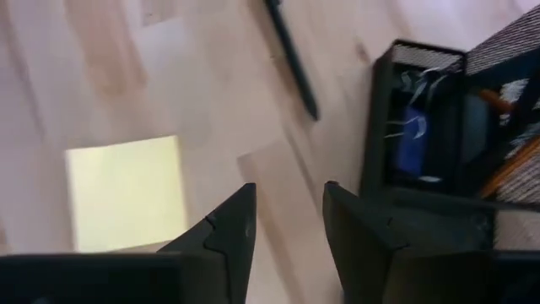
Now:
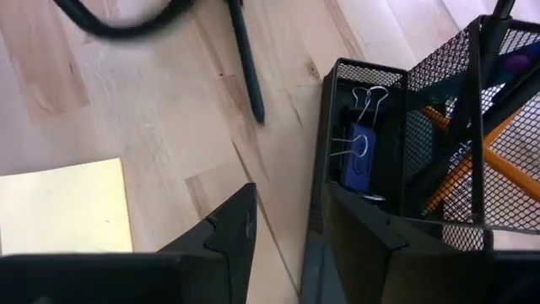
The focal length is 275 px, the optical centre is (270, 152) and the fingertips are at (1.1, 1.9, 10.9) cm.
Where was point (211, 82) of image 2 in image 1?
[262, 63]
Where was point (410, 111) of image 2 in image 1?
[467, 93]
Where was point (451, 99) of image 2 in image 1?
[511, 82]
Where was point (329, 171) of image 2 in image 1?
[381, 153]
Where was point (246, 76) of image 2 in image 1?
[292, 63]
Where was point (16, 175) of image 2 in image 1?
[83, 148]
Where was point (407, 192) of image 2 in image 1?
[464, 172]
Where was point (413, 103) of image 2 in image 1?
[470, 86]
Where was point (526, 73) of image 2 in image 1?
out of view
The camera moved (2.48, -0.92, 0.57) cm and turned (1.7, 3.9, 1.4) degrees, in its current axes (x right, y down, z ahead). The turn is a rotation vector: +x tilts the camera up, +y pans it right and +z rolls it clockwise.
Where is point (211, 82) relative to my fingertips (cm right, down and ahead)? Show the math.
Match in image 1: (262, 63)
Lens distortion: small
With the camera's turn undone = (262, 63) rotated by (-1.7, -3.9, -1.4) degrees = (241, 72)
Parallax in x = 241 - 211 = 30 px
Pixels from centre = 241 - 270 = -29 px
Depth = (focal length · move right - pixels from centre · move ahead) / parallax = (275 · 2.48 - (-29) · 0.57) / 30 = (682 - (-16.53)) / 30 = 698.53 / 30 = 23.3 cm
Right of the camera = (x - centre x) · depth / focal length = (211 - 270) · 23.3 / 275 = -5.0 cm
Down from the camera = (y - centre y) · depth / focal length = (82 - 152) · 23.3 / 275 = -5.9 cm
From the fingertips = (right, down, depth) - fingertips = (-5.0, -5.9, 23.3) - (1.1, 1.9, 10.9) = (-6.1, -7.8, 12.4) cm
Would the fingertips close on that exact spot? no
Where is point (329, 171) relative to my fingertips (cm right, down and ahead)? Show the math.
Match in image 1: (381, 153)
Lens distortion: small
With the camera's turn undone = (381, 153) rotated by (-1.7, -3.9, -1.4) degrees = (360, 159)
Parallax in x = 360 - 329 = 31 px
Pixels from centre = 360 - 270 = 90 px
Depth = (focal length · move right - pixels from centre · move ahead) / parallax = (275 · 2.48 - 90 · 0.57) / 31 = (682 - 51.3) / 31 = 630.7 / 31 = 20.3 cm
Right of the camera = (x - centre x) · depth / focal length = (329 - 270) · 20.3 / 275 = 4.4 cm
Down from the camera = (y - centre y) · depth / focal length = (171 - 152) · 20.3 / 275 = 1.4 cm
From the fingertips = (right, down, depth) - fingertips = (4.4, 1.4, 20.3) - (1.1, 1.9, 10.9) = (3.3, -0.5, 9.4) cm
Would the fingertips close on that exact spot? no
